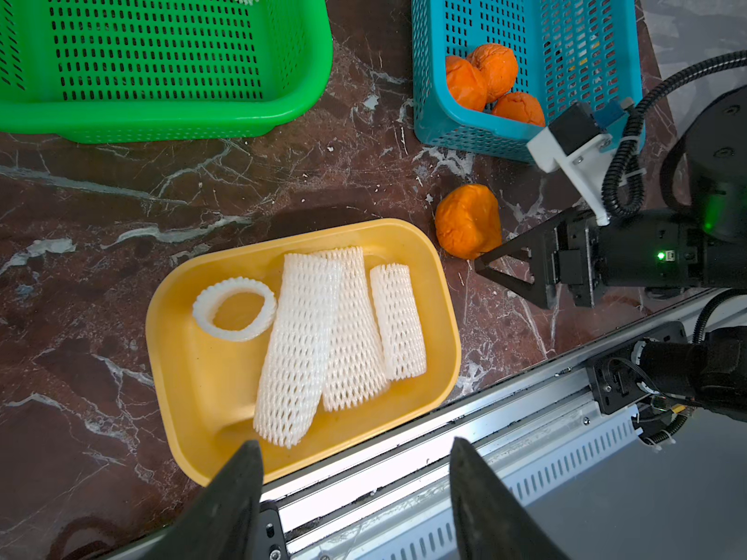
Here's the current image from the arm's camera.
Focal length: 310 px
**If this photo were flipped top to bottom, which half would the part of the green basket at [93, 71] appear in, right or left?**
left

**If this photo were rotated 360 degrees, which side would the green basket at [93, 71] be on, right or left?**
left

